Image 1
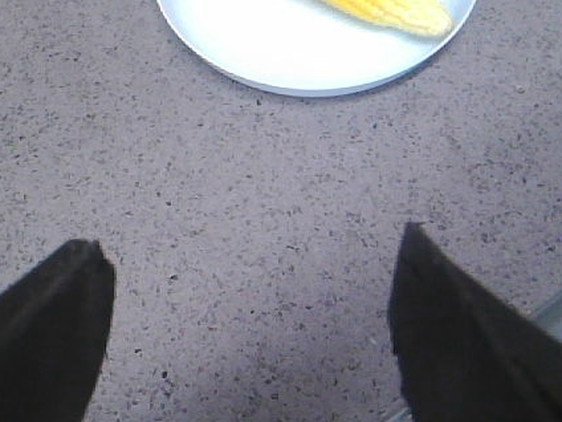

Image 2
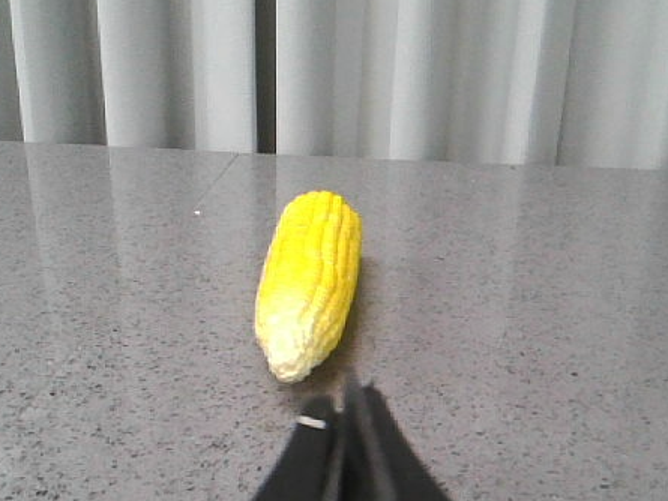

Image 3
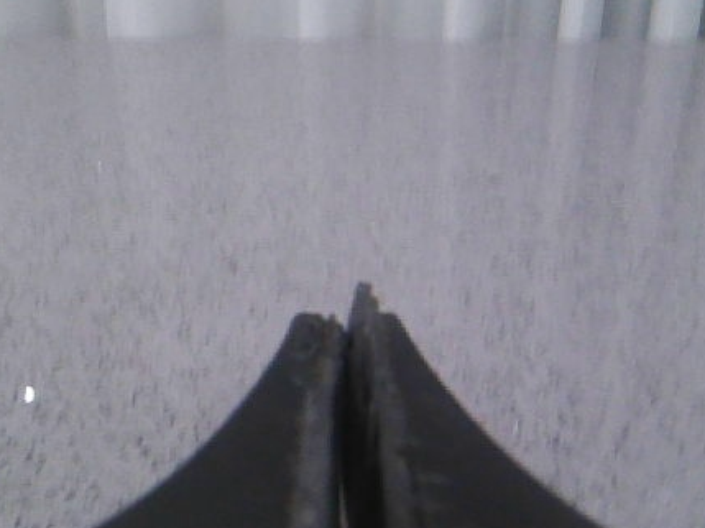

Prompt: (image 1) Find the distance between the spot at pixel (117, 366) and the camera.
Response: About 284 millimetres.

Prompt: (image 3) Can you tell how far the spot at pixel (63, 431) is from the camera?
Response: 246 millimetres from the camera.

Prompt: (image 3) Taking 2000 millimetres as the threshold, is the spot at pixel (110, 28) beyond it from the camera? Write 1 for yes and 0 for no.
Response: 0

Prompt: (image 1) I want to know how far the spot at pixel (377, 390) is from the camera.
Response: Somewhere near 279 millimetres.

